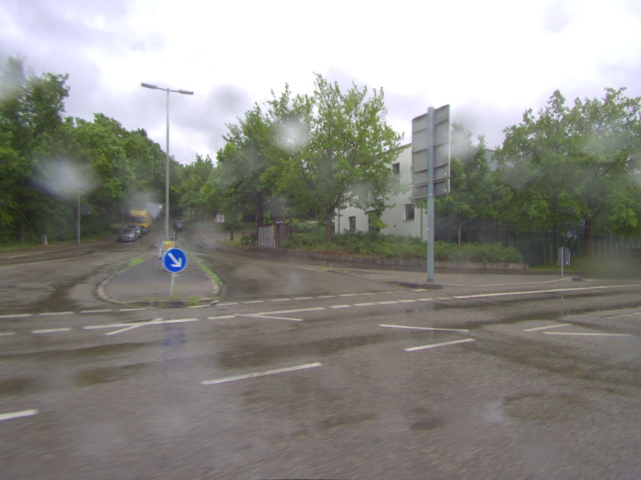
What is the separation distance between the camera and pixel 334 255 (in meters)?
28.8

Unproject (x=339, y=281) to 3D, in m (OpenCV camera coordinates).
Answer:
(0.64, 1.42, 13.99)

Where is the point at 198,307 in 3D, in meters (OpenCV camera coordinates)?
(-3.08, 1.66, 9.88)

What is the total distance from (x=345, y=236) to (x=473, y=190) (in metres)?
9.63

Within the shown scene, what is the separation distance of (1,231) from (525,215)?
3821cm

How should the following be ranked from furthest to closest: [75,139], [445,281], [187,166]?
[187,166]
[75,139]
[445,281]

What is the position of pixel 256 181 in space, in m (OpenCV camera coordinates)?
(-5.99, -5.21, 36.55)

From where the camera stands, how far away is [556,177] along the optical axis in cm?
2634

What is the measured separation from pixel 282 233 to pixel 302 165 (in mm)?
7831

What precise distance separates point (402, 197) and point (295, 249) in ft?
35.6

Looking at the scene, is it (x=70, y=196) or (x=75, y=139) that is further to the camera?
(x=75, y=139)

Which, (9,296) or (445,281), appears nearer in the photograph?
(9,296)

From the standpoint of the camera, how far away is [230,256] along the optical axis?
10210mm

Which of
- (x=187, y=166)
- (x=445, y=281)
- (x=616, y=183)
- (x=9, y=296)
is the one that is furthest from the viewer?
(x=187, y=166)

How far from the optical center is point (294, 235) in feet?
132

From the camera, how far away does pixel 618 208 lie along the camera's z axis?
956 inches

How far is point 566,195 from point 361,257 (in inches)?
530

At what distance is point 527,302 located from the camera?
33.0 feet

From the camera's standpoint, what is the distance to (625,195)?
952 inches

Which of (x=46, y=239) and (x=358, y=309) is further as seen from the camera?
(x=46, y=239)

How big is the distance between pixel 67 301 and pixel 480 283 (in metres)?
12.6

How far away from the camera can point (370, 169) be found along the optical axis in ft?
109

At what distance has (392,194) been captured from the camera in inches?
1419
